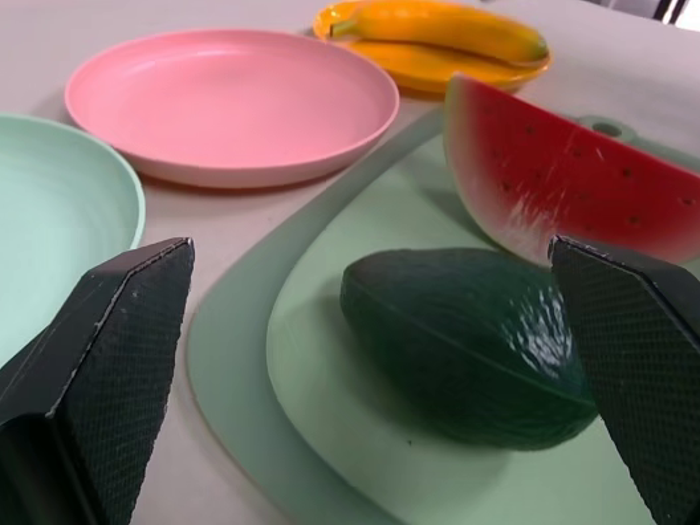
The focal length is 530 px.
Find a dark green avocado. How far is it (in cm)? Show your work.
Pixel: (466, 329)
Endpoints: (435, 249), (495, 445)
Apparent span = √((495 − 435)² + (445 − 249)²) = 205 px
Actual span ≈ 5.6 cm
Depth = focal length × actual span ÷ apparent span = 530 × 5.6 ÷ 205 = 14.5 cm
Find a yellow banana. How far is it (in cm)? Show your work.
Pixel: (442, 24)
Endpoints: (352, 14), (545, 43)
Apparent span = √((545 − 352)² + (43 − 14)²) = 195 px
Actual span ≈ 15.8 cm
Depth = focal length × actual span ÷ apparent span = 530 × 15.8 ÷ 195 = 42.9 cm
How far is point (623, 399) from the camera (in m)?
0.078
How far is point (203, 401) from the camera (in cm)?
16.1
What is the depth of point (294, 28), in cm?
48.1
